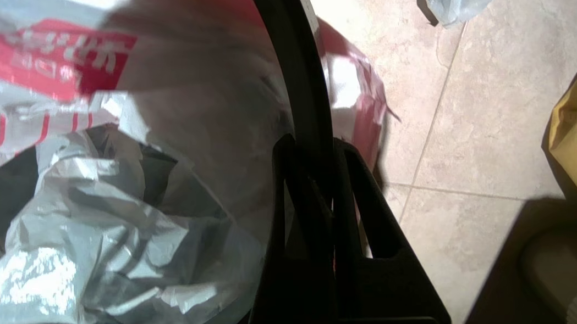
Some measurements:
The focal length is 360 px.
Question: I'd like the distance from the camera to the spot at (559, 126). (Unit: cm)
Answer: 42.9 centimeters

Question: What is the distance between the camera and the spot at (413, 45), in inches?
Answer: 15.3 inches

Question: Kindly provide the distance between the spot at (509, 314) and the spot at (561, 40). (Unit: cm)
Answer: 43.3 centimeters

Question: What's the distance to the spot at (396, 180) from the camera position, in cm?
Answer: 45.9 centimeters

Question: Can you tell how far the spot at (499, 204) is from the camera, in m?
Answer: 0.487 meters

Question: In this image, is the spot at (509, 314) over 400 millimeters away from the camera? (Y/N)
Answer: Y

